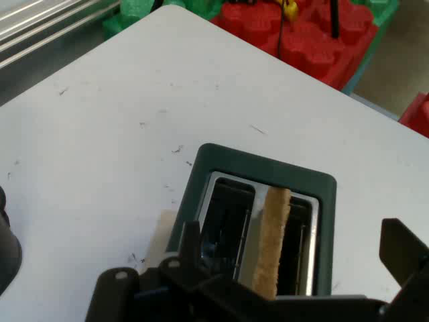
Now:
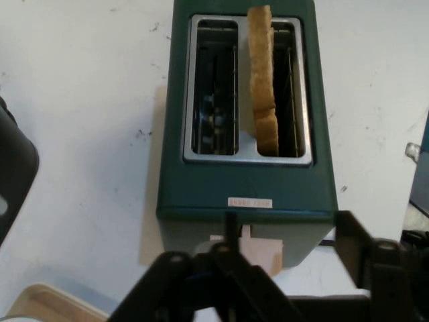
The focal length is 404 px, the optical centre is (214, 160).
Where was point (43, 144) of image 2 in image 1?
[31, 247]
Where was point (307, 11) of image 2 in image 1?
[328, 192]
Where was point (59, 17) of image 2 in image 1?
[90, 119]
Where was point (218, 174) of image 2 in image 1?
out of view
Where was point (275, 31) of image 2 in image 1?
[291, 204]
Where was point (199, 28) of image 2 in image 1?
[217, 183]
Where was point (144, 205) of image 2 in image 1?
out of view
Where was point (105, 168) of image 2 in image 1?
[85, 290]
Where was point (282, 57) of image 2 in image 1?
[294, 230]
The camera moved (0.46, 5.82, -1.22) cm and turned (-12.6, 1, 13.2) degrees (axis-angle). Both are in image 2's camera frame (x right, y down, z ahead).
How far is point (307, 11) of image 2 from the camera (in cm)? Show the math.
Same point in image 1: (328, 192)
Lens distortion: small
Corrected for the turn = (328, 192) rotated by (12.6, -1, -13.2) degrees = (316, 77)
Shift in y = 77 − 11 = 66 px
Pixels from centre = 77 − 160 = -83 px
Depth = (focal length × move down − pixels from centre × move ahead) ÷ shift = (404 × 5.82 − (-83) × (-1.22)) ÷ 66 = (2351.28 − 101.26) ÷ 66 = 2250.02 ÷ 66 = 34.1 cm
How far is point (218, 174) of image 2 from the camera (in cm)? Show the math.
Same point in image 1: out of view, so can't triangulate
Depth by eye ≈ 28.2 cm
